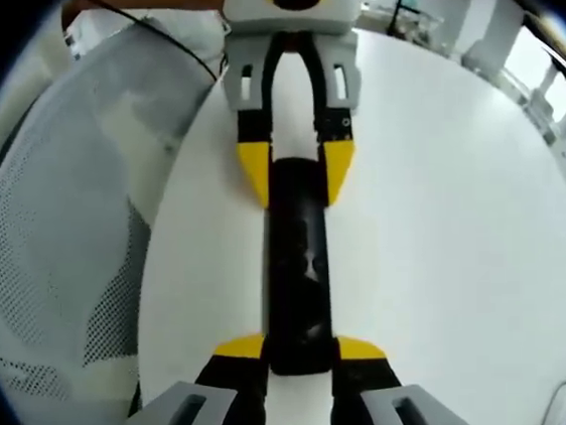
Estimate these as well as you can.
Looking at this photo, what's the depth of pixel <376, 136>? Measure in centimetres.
20 centimetres.
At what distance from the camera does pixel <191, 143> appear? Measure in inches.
8 inches.
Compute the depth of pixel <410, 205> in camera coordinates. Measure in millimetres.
163 millimetres.
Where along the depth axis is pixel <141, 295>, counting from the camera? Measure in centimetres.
13 centimetres.
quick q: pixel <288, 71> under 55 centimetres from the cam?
Yep.
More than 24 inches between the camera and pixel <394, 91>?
Nope.
